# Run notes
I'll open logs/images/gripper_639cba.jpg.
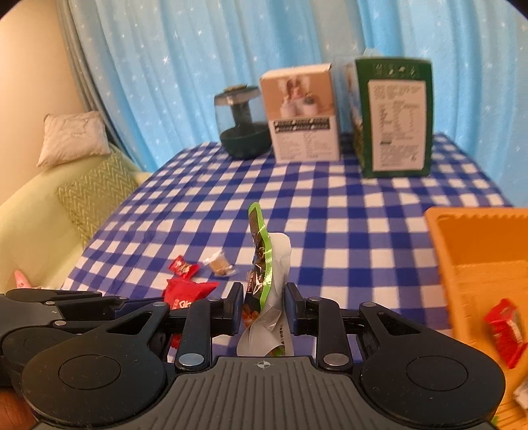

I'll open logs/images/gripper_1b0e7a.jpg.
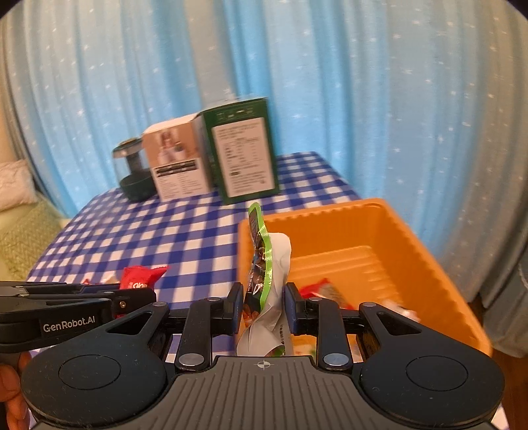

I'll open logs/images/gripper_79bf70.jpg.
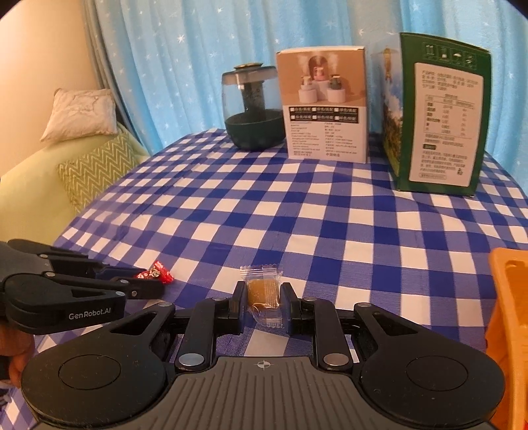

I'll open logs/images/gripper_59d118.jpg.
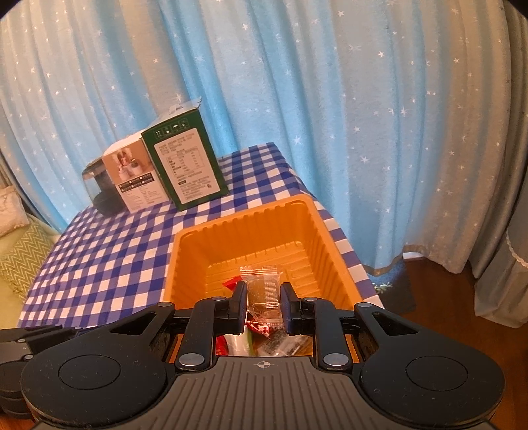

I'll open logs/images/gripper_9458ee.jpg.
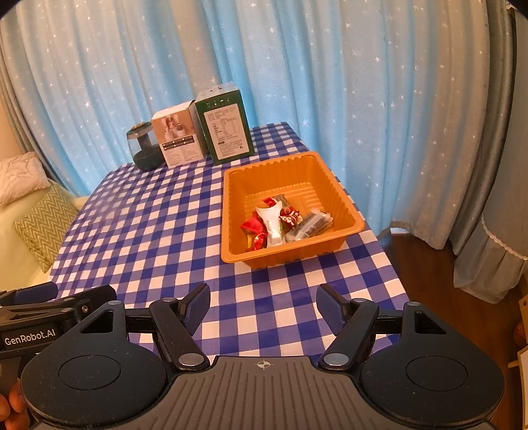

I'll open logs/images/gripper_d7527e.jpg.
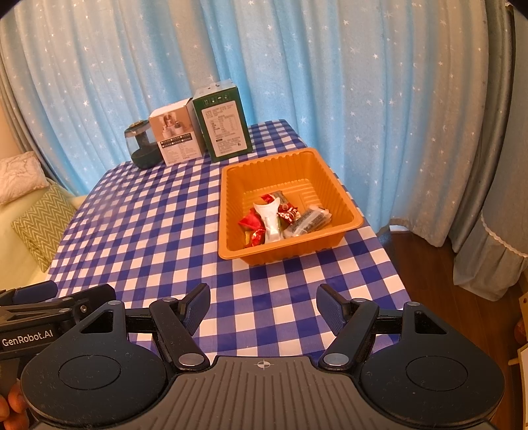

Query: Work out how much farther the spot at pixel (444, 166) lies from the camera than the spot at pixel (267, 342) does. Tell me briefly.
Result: 61.1 cm behind.
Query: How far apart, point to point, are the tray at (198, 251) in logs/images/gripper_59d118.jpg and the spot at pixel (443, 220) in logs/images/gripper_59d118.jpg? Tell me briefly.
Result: Roughly 106.9 cm.
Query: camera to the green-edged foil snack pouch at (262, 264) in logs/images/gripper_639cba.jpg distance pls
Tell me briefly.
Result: About 13.9 cm.
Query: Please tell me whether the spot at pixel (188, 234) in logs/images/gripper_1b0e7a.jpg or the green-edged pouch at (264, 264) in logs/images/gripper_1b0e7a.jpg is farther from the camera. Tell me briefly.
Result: Farther: the spot at pixel (188, 234) in logs/images/gripper_1b0e7a.jpg
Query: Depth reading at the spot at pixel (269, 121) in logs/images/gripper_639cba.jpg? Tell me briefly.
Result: The spot at pixel (269, 121) in logs/images/gripper_639cba.jpg sits about 45.5 cm away.
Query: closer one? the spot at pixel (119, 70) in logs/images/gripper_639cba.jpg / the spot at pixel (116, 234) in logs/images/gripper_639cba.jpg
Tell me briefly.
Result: Looks like the spot at pixel (116, 234) in logs/images/gripper_639cba.jpg.
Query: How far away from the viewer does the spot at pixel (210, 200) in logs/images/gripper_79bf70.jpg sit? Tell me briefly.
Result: Looks like 33.8 cm.
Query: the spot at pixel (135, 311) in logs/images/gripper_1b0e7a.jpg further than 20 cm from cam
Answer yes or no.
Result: no
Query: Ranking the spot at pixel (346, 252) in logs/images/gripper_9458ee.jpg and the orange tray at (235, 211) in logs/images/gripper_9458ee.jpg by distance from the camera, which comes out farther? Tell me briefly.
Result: The orange tray at (235, 211) in logs/images/gripper_9458ee.jpg sits farther back.
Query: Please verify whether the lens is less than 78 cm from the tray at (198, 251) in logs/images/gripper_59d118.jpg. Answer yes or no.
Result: yes
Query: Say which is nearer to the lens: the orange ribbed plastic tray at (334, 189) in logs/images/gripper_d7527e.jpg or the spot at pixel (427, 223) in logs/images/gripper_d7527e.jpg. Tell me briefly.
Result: The orange ribbed plastic tray at (334, 189) in logs/images/gripper_d7527e.jpg is nearer.
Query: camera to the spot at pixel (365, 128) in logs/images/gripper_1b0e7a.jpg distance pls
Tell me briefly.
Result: I'd say 68.5 cm.
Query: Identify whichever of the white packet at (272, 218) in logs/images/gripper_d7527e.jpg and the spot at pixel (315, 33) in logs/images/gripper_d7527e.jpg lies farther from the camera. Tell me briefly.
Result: That would be the spot at pixel (315, 33) in logs/images/gripper_d7527e.jpg.
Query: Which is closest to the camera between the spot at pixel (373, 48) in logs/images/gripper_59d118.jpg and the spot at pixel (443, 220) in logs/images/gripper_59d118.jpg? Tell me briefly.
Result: Looks like the spot at pixel (373, 48) in logs/images/gripper_59d118.jpg.
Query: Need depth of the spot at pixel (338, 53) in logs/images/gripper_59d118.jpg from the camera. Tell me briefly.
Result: Close to 55.3 cm.
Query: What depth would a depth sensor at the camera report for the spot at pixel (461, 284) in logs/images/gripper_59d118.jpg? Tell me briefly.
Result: Estimated at 93.4 cm.
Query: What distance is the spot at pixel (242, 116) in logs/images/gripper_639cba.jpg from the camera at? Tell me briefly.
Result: It's about 52.4 cm away.
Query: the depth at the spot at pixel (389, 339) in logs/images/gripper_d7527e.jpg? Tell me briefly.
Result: Approximately 24.8 cm.
